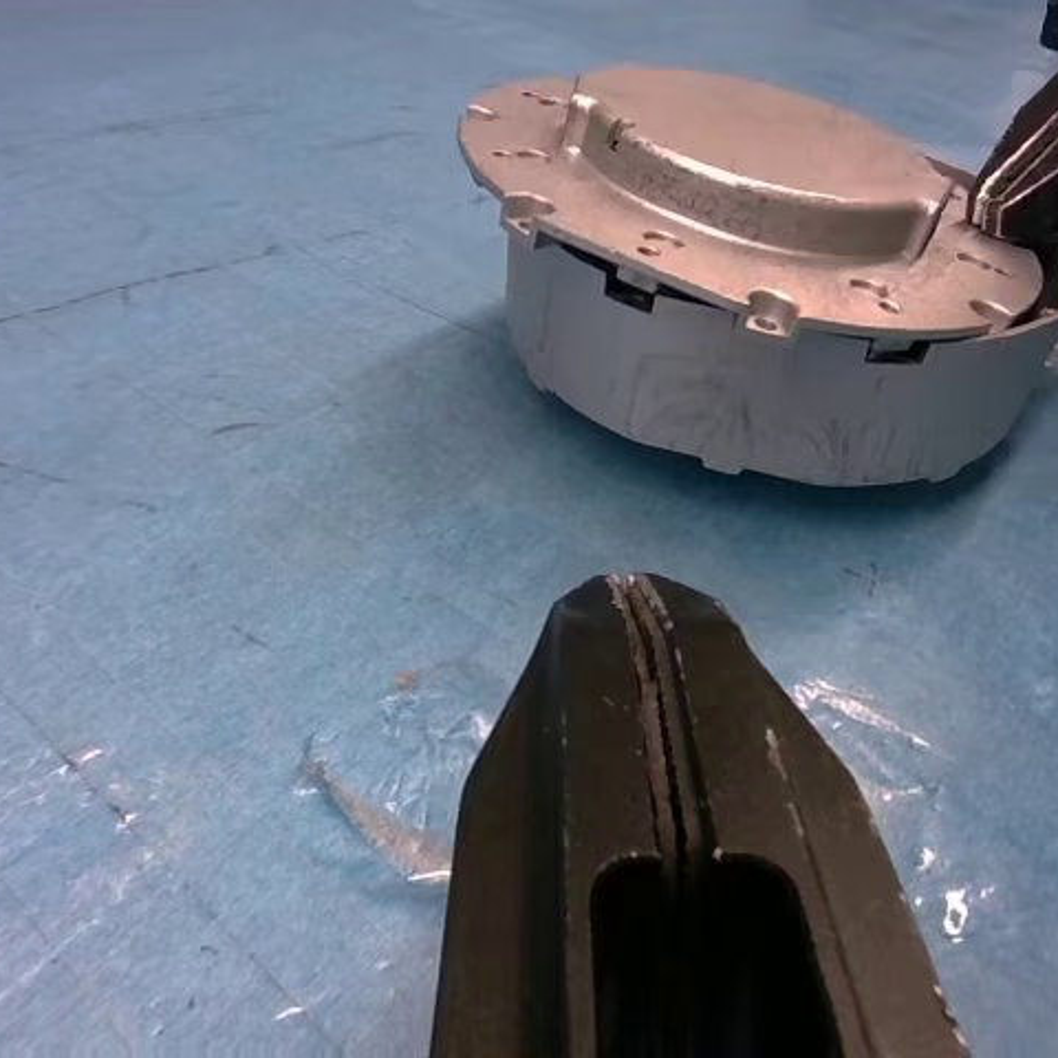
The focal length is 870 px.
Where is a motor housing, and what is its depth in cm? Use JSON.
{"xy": [774, 386], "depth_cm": 12.6}
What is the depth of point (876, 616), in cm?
12.5
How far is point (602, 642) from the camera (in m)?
0.079
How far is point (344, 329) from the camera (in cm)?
17.0
